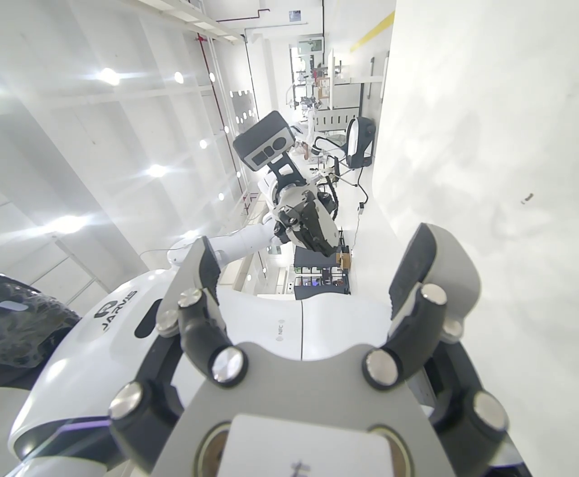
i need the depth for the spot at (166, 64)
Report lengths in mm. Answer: 4676mm.
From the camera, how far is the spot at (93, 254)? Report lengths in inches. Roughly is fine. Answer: 142in.
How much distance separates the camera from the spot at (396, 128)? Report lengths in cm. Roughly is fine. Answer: 44cm.
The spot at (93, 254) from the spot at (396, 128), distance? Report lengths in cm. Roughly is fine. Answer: 515cm.
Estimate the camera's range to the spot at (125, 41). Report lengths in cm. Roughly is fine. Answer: 388cm.
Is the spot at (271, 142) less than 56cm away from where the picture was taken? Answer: Yes.
